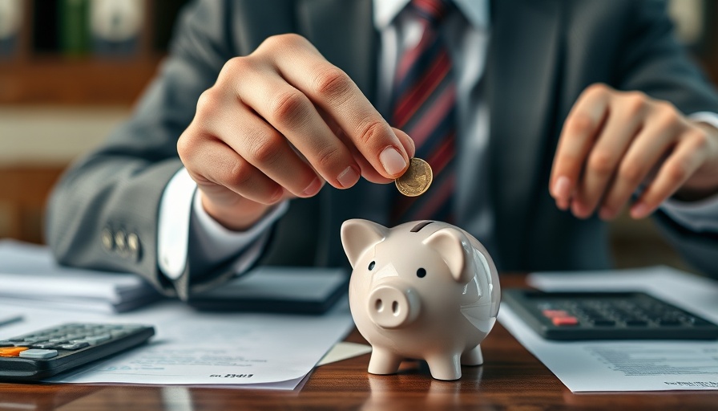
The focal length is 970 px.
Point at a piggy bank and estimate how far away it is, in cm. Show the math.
Pixel: (420, 295)
Opposite edges: (352, 219), (481, 362)
Size in pixels = sqrt((481 - 352)^2 + (362 - 219)^2) = 193 px
Actual size: about 9.4 cm
Distance from the camera = focal length * actual size / size in pixels = 970 * 9.4 / 193 = 47.2 cm
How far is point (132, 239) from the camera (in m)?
0.693
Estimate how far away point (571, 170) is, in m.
0.635
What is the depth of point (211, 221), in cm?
66.6
